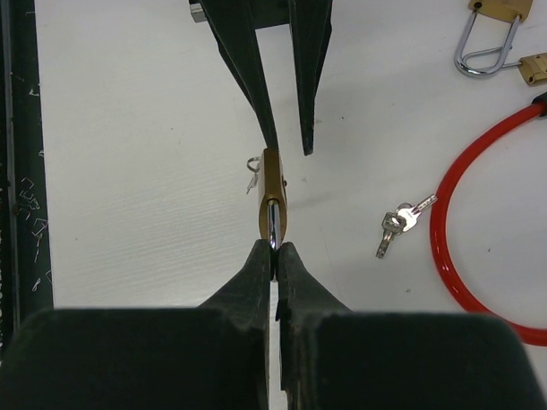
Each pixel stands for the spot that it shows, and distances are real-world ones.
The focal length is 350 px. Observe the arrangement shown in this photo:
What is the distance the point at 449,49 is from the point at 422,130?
0.099 metres

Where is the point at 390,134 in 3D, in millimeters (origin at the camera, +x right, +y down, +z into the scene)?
(110, -66, 327)

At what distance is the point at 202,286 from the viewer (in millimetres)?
297

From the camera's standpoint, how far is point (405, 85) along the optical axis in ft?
1.120

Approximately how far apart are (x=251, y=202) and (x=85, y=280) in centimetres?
15.9

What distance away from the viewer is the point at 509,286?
0.925ft

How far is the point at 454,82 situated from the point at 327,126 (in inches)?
5.28

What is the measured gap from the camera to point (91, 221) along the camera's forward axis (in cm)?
32.0

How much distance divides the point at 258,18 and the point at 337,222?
0.174 m

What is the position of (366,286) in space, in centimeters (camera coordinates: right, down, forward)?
(7.7, 6.8, 28.8)

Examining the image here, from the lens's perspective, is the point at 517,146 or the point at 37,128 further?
the point at 37,128

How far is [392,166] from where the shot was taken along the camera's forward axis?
318 millimetres

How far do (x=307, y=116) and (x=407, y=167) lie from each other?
17.6cm

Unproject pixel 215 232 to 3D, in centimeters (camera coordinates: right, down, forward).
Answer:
(-5.1, 2.4, 31.0)

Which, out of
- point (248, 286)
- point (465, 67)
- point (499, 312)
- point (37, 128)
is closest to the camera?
point (248, 286)

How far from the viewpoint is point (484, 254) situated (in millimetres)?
290

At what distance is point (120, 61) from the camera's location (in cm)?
37.0

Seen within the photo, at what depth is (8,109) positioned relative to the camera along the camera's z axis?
0.374 meters

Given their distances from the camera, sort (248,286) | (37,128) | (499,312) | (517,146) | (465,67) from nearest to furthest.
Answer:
(248,286)
(499,312)
(517,146)
(465,67)
(37,128)

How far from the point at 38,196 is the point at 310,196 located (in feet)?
0.880

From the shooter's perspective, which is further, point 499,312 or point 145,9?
point 145,9

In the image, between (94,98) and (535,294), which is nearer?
(535,294)

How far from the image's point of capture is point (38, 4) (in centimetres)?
40.0
